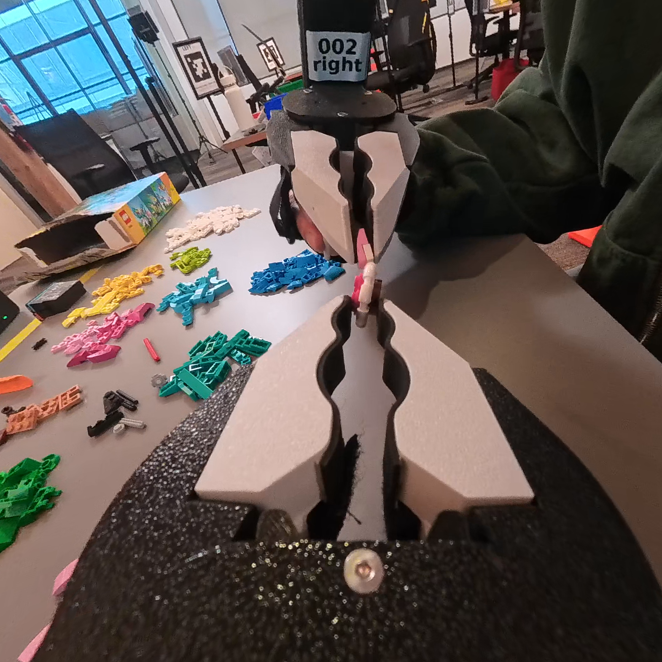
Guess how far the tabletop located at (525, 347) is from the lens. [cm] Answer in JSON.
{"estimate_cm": 19.9}

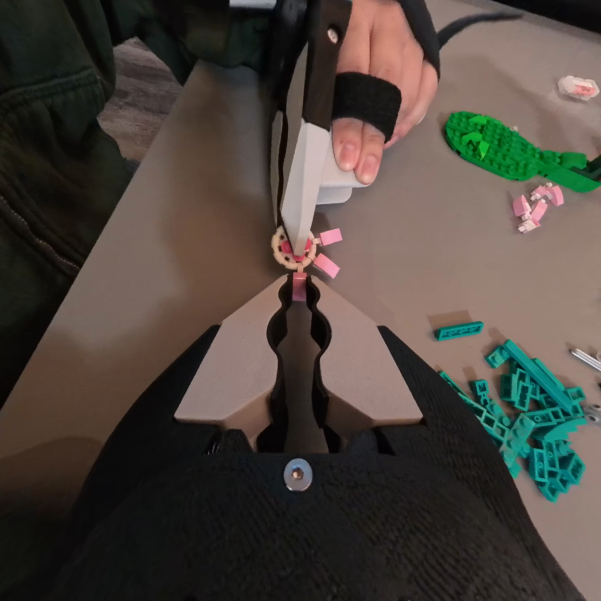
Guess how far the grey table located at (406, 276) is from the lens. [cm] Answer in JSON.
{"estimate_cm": 17.8}

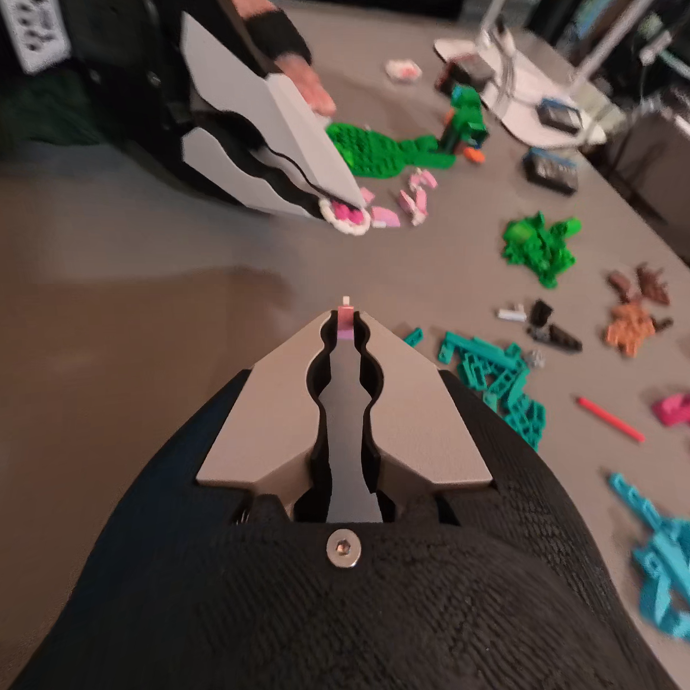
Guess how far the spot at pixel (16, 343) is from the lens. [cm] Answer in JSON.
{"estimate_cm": 15.1}

